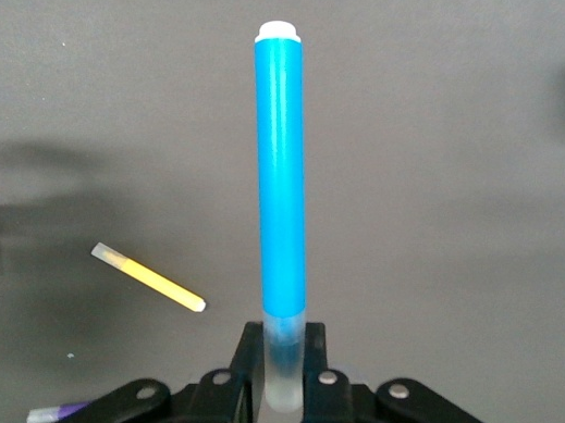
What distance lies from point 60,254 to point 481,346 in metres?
0.501

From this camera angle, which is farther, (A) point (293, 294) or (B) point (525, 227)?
(B) point (525, 227)

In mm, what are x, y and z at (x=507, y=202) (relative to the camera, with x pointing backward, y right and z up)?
(-459, 253, 10)

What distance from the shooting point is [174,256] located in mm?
471

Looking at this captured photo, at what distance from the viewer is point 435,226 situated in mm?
465

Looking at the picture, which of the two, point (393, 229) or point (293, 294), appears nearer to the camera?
point (293, 294)

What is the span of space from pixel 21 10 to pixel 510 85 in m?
0.492

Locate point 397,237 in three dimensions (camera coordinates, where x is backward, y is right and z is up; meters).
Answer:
(-0.468, 0.130, -0.029)

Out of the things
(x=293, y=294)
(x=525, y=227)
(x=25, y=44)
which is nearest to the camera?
(x=293, y=294)

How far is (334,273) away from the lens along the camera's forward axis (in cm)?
47.8

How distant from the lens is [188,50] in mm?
418

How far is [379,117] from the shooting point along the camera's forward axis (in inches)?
17.14

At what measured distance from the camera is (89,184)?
0.451 meters

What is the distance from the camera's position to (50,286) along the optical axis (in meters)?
0.480

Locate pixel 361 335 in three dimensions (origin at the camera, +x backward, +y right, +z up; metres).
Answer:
(-0.498, 0.095, -0.147)

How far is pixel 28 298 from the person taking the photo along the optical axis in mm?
483

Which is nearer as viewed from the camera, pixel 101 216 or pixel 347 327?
pixel 101 216

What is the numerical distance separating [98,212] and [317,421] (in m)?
0.421

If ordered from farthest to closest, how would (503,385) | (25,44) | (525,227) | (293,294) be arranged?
1. (503,385)
2. (525,227)
3. (25,44)
4. (293,294)

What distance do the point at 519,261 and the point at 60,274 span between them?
0.522 metres

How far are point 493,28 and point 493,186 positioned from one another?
6.50 inches

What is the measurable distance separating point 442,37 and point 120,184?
366 millimetres

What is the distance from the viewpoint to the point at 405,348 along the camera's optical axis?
0.503 m
